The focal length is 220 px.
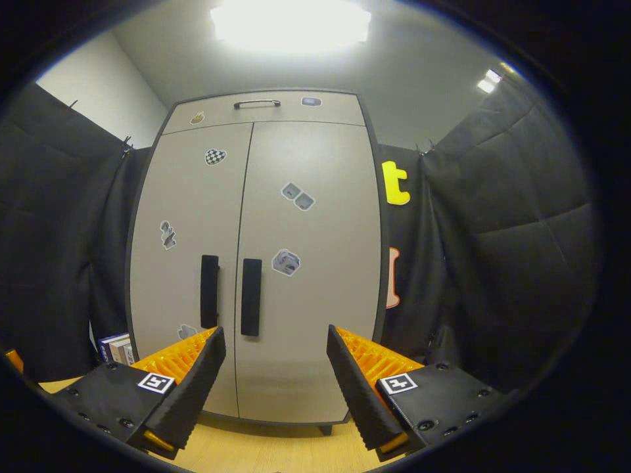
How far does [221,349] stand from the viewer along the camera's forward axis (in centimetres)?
12.1

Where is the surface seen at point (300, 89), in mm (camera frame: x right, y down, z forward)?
(-18, -454, 442)

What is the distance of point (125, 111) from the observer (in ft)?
3.58

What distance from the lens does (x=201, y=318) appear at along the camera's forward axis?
31.2 cm

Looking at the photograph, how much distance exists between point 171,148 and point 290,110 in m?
0.31

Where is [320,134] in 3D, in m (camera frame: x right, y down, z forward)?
(0.019, -0.247, 0.406)

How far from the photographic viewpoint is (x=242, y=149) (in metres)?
0.39

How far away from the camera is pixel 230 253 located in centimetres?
35.0

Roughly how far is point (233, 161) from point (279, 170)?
0.330 ft

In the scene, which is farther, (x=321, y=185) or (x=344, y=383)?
(x=321, y=185)

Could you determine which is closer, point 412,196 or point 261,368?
point 261,368

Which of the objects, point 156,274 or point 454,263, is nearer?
point 156,274

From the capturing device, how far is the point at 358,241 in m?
0.37

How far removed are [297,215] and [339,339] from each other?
0.28 metres

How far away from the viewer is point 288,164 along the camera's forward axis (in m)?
0.39

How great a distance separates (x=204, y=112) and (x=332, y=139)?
350mm

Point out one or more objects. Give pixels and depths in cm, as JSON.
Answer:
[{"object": "shoe cabinet", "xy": [250, 263], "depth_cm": 33.5}]

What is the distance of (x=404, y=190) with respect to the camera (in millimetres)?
1085
